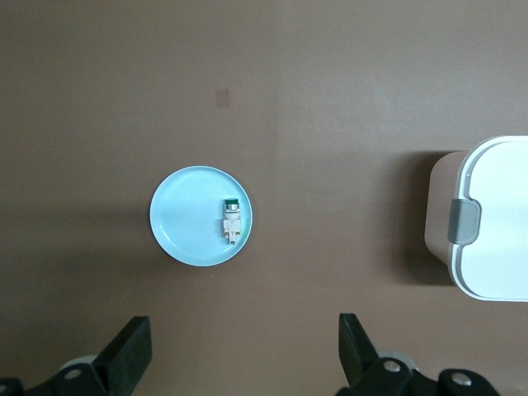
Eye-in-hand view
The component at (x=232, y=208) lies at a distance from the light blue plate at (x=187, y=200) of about 3 inches.
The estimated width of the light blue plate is 7 inches.
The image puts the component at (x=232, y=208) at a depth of 22 inches.
